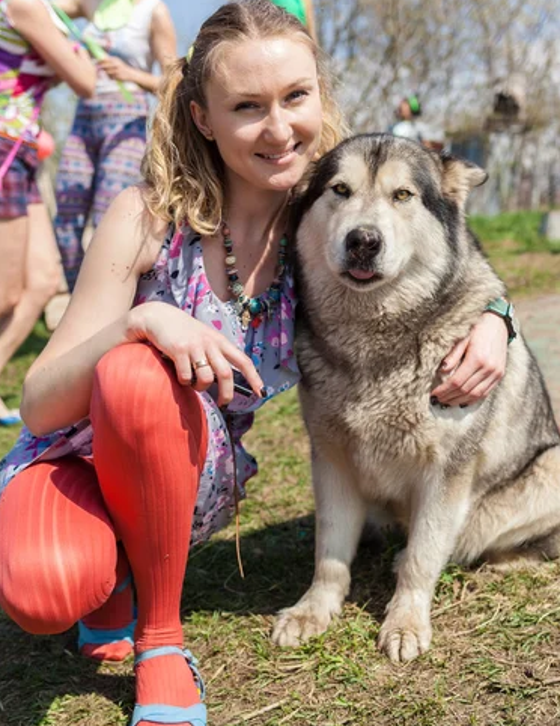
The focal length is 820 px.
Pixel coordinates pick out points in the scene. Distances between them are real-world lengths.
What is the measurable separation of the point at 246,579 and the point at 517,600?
33.5 inches

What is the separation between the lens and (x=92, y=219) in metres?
4.47

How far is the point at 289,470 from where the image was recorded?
3686 mm

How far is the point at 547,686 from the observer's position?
1909 millimetres

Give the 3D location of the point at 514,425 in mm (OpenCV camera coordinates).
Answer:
(709, 189, 2492)

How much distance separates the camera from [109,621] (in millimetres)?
2257

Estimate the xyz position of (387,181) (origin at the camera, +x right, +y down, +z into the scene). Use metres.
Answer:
(0.28, -0.48, 2.16)

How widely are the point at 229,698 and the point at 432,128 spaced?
50.3 ft

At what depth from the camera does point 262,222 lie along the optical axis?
2276mm

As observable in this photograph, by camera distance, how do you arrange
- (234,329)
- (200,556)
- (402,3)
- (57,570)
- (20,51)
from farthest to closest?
1. (402,3)
2. (20,51)
3. (200,556)
4. (234,329)
5. (57,570)

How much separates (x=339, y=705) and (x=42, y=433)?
0.96 metres

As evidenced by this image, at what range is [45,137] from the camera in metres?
4.55

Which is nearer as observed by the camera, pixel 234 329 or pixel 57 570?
pixel 57 570

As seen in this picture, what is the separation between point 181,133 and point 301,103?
33cm

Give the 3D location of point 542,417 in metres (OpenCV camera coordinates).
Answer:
(0.85, 0.18, 2.67)

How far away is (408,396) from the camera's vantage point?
219cm

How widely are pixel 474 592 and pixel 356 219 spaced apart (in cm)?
118

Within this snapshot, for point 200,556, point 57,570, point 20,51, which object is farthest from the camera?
point 20,51

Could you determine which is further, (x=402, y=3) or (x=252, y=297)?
(x=402, y=3)

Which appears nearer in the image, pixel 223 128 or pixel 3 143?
pixel 223 128

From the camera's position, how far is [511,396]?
2.46m

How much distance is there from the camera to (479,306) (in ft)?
7.53

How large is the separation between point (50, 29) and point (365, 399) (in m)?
2.87
